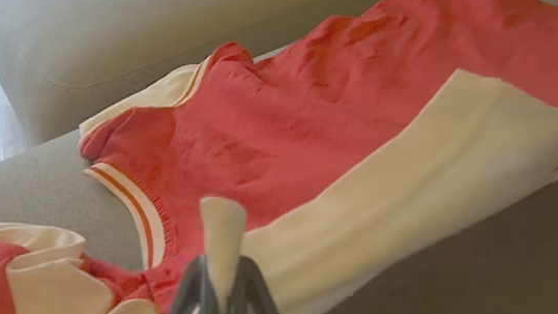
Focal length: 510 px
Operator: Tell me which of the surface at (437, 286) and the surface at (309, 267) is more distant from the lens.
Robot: the surface at (437, 286)
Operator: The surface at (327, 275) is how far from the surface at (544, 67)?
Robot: 28.9 cm
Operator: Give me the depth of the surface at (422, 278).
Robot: 24.5 cm
